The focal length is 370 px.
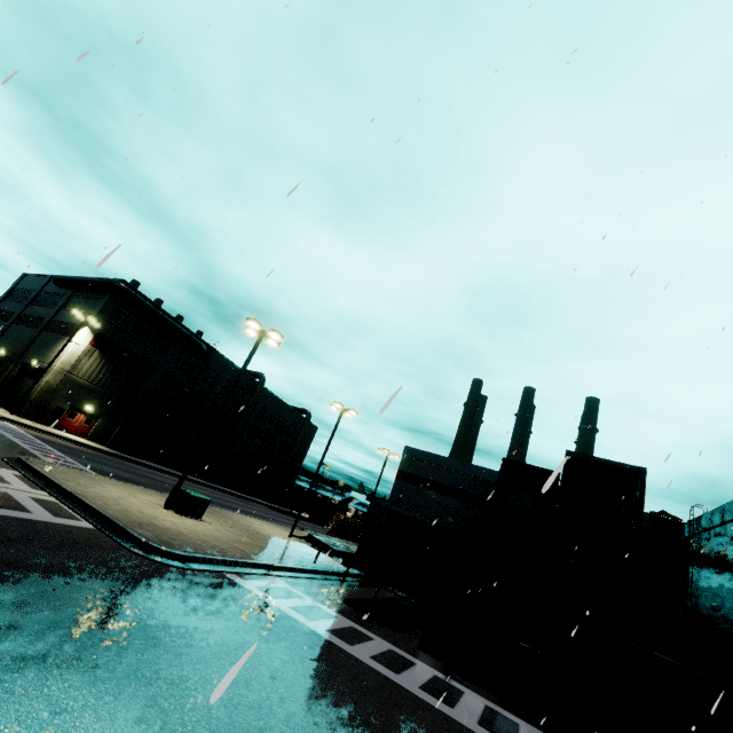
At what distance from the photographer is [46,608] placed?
5.85 m

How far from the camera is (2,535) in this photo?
7.84 m

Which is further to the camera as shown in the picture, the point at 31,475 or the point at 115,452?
the point at 115,452

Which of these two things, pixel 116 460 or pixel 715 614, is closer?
pixel 715 614

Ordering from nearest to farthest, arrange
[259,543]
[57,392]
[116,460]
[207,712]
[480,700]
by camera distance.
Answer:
[207,712] → [480,700] → [259,543] → [116,460] → [57,392]

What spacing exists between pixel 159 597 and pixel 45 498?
6.96m

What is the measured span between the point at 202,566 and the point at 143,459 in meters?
35.6

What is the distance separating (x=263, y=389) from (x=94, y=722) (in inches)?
2066

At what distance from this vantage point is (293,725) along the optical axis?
5492 millimetres

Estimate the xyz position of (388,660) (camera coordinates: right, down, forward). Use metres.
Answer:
(0.61, 8.02, 10.01)

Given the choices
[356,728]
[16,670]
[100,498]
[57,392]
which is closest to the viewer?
[16,670]

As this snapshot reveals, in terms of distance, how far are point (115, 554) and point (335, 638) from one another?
6.18m

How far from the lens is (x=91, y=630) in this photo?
577 cm

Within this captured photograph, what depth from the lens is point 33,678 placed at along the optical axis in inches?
171

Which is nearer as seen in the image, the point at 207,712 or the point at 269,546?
the point at 207,712

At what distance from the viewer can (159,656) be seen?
5824 millimetres

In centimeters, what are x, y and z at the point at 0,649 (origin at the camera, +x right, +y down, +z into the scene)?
(-458, 355, 459)

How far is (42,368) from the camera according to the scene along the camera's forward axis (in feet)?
111

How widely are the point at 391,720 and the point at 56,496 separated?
40.5 feet

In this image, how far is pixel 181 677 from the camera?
18.1ft

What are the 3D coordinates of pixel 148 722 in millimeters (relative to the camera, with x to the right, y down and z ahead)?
(-2625, 4279, 4410)

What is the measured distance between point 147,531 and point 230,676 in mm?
13052

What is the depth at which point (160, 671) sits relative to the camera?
546 cm
